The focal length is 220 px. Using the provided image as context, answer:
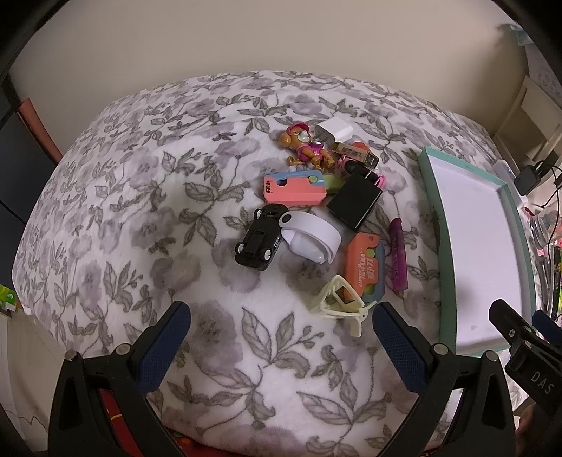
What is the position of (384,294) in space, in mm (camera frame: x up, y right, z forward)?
(-50, 100, 186)

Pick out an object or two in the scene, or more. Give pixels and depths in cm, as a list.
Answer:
- purple stick (398, 254): 20.1 cm
- pink case (294, 187): 23.3 cm
- cream clip (340, 302): 18.2 cm
- black toy car (261, 240): 19.9 cm
- black charger (355, 205): 20.6 cm
- orange cutter (365, 267): 19.1 cm

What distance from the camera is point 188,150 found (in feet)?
0.968

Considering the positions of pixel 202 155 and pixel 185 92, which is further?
pixel 185 92

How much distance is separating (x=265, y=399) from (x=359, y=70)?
2.100 ft

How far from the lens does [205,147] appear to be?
298 mm

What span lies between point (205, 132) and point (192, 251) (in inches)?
8.44

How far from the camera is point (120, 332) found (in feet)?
0.606

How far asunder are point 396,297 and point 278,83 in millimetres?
467

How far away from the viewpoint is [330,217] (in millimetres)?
238

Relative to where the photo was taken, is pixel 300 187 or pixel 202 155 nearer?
pixel 300 187

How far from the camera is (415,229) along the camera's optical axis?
0.228 metres

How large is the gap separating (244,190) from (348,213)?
12.7 centimetres

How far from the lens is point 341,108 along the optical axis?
0.329 metres

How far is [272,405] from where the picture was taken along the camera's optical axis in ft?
0.517

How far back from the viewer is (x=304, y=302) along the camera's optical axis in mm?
200

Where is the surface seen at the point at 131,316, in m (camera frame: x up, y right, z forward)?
(-0.086, -0.170, 0.194)

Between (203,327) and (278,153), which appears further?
(278,153)
